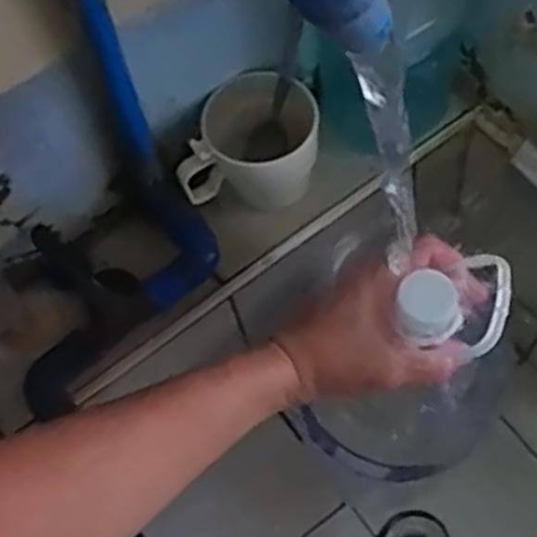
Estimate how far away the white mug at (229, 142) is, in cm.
59.7
